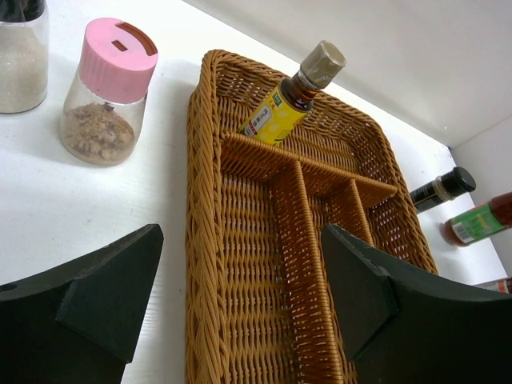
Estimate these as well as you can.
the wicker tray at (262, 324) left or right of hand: right
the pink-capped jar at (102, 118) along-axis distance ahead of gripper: 4 inches
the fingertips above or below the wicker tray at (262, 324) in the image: above
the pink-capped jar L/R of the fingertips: left
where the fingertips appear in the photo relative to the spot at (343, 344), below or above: above
